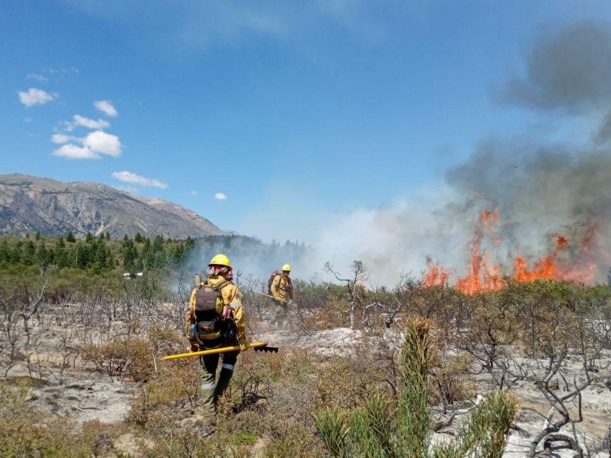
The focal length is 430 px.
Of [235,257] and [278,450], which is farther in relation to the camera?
[235,257]

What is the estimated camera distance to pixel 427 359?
2.15 metres

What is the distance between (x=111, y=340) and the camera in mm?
8976

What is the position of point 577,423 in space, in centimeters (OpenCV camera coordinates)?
(323, 233, 536)

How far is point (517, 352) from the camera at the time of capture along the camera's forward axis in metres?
9.30

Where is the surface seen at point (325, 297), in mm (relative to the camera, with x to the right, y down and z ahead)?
(791, 2906, 18073)

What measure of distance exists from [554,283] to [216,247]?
28.4 meters

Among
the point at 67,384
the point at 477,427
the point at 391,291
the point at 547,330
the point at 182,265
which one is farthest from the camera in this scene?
the point at 182,265

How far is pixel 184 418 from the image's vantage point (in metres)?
5.30

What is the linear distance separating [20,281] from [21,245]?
86.9ft

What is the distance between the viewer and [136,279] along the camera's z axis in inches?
851

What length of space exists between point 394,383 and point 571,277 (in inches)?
1167

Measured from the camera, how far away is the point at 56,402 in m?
5.45

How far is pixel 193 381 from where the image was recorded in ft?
20.8

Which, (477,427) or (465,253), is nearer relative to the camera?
(477,427)

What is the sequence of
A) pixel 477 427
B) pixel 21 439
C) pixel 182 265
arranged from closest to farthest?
pixel 477 427
pixel 21 439
pixel 182 265

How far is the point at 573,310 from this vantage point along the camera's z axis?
1475 cm

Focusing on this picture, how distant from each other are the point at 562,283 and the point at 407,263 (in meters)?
18.6

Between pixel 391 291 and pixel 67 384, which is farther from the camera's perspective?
pixel 391 291

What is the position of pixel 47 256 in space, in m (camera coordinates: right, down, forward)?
(-20.10, 2.13, 31.61)

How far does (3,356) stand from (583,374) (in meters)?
10.4

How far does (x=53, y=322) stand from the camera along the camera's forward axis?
12152 mm

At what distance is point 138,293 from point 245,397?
11.7m
